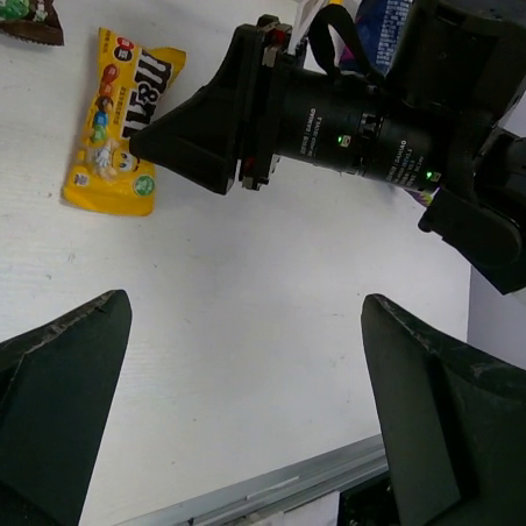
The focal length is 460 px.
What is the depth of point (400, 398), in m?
0.108
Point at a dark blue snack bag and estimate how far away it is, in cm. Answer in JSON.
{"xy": [383, 8], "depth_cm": 47.8}
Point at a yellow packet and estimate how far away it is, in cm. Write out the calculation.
Position in the image: (109, 182)
Edge pixels: (104, 212), (142, 47)
Apparent size = √((142 - 104)² + (212 - 47)²) = 169 px
True size ≈ 11.9 cm
Distance from the camera = focal length · true size / apparent size = 460 · 11.9 / 169 = 32.4 cm
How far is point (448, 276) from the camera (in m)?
0.699
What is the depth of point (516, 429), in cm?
5.8
